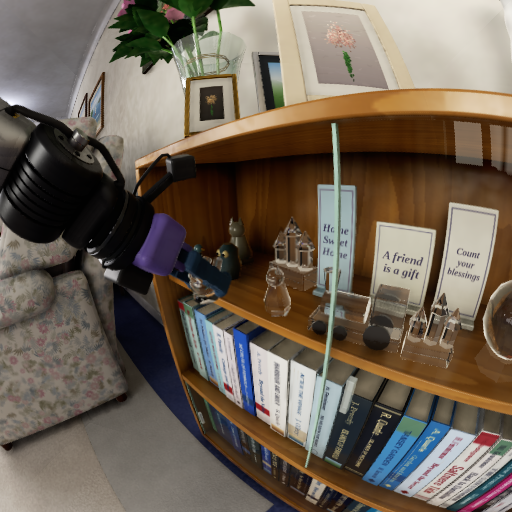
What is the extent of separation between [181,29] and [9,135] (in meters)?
0.494

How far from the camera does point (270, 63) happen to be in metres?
0.312

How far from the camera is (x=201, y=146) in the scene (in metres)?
0.252

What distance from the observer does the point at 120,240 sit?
168 mm

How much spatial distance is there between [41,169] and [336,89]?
0.845 ft

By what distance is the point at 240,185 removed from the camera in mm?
554

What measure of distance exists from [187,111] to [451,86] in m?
0.396

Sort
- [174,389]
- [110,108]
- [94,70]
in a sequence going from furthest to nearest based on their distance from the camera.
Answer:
[94,70]
[110,108]
[174,389]

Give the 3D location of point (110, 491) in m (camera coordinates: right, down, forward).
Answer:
(-0.424, 0.686, 0.387)

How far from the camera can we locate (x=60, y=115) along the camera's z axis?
112.21 inches

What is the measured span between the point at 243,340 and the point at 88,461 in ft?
2.499

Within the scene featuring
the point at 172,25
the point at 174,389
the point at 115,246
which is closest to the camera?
the point at 115,246

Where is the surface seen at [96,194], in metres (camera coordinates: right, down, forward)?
(-0.115, -0.044, 0.148)

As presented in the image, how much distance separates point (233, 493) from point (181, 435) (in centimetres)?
27.2

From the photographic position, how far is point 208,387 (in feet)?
1.625

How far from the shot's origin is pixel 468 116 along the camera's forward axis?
0.085m

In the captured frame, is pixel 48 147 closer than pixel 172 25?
Yes

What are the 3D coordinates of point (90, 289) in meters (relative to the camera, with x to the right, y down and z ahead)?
(-0.529, 0.107, 0.660)

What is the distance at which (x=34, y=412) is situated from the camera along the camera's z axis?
18.29 inches

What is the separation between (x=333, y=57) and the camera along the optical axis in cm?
19.9

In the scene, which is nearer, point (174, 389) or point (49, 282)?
point (49, 282)

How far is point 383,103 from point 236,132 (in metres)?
0.135

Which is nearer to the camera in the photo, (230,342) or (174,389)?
(230,342)
